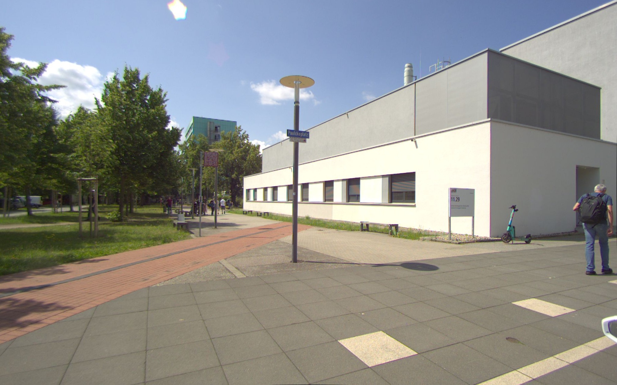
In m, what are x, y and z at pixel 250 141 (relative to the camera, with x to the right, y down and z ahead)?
(-12.79, -10.78, 66.57)

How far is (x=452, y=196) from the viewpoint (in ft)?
36.4

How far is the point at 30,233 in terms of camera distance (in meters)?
12.0

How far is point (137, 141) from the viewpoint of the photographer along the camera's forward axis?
1724 cm

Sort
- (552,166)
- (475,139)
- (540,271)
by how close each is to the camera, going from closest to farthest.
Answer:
(540,271) < (475,139) < (552,166)

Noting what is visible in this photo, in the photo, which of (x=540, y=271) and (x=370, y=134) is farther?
(x=370, y=134)

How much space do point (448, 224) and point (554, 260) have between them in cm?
589

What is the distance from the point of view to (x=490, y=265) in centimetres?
706

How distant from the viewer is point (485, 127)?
40.0ft

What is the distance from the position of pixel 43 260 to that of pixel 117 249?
1.86 m

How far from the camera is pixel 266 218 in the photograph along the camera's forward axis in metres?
24.0

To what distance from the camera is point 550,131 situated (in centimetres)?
1409

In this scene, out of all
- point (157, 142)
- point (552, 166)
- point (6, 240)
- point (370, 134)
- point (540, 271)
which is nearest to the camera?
point (540, 271)

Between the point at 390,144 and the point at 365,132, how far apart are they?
5707 mm

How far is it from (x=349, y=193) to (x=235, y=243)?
12478 mm

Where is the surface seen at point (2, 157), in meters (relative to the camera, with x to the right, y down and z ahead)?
(-9.83, -1.14, 10.07)

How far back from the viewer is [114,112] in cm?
1647

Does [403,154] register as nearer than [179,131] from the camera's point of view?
Yes

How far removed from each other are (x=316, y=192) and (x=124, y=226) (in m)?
13.7

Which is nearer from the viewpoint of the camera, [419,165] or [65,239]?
[65,239]

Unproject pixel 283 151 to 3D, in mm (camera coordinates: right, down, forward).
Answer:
(-3081, -4777, 36374)

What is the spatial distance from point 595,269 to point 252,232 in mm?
11013

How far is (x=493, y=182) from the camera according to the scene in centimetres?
1226
